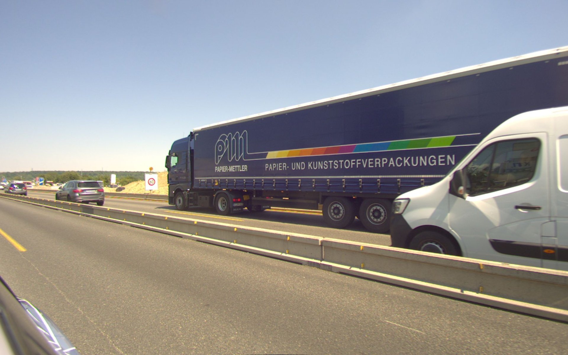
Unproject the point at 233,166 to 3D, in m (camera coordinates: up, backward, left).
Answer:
(0.42, -12.37, 1.95)

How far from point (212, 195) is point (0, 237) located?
7.34m

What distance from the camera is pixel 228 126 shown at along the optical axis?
12.6 metres

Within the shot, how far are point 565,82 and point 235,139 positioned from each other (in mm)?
9834

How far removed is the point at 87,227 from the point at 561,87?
43.0 ft

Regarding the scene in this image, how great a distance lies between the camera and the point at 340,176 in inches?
354

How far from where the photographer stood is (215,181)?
13241mm

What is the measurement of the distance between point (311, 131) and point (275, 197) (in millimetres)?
3066

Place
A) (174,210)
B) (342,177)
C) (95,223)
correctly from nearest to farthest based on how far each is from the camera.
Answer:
(342,177)
(95,223)
(174,210)

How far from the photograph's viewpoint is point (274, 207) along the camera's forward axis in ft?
44.0

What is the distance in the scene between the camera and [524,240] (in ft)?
13.0

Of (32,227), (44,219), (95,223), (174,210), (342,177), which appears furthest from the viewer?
(174,210)

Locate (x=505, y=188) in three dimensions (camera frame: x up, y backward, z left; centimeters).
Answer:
(-16, -401, -308)

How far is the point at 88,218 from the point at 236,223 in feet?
22.8

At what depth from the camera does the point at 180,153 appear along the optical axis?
603 inches

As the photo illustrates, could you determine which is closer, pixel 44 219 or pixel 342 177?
pixel 342 177

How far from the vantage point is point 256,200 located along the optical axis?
1222 centimetres

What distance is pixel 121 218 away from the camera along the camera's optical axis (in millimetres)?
10600

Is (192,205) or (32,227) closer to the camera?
(32,227)

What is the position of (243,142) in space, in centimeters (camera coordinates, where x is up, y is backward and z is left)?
(133, -1192, 147)

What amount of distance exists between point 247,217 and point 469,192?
9.08 meters

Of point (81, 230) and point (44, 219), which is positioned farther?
point (44, 219)

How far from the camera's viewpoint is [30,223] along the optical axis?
11.2m
